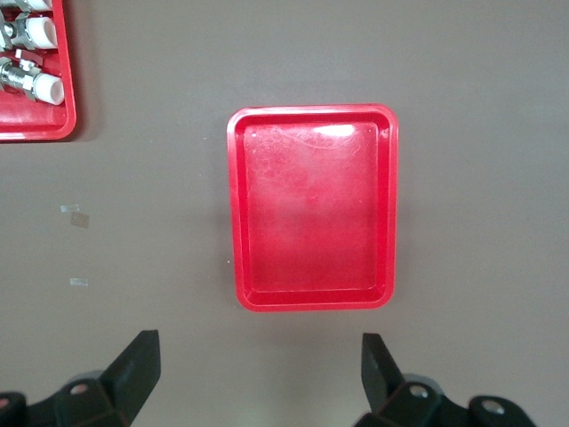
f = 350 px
Is the gripper to the left of the tray seen at <313, 169> in the image? (Y/N) Y
How far ahead, along the approach direction, is the tray seen at <313, 169> from the gripper fingers, in inches? Round it. Just the number. 16
